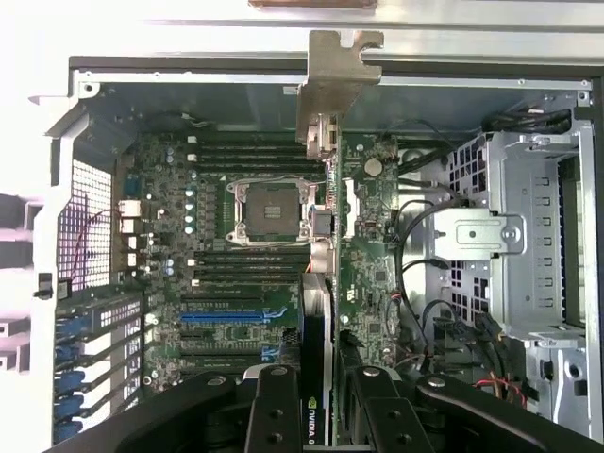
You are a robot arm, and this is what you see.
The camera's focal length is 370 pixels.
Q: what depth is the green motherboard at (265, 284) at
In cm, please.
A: 41.3 cm.
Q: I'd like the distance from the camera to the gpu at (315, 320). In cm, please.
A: 13.7 cm.
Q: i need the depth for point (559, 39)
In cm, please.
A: 45.0 cm.
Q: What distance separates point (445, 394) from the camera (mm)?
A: 93 mm.
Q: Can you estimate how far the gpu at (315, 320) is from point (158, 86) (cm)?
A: 23.4 cm.
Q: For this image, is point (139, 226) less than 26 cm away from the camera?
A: No.
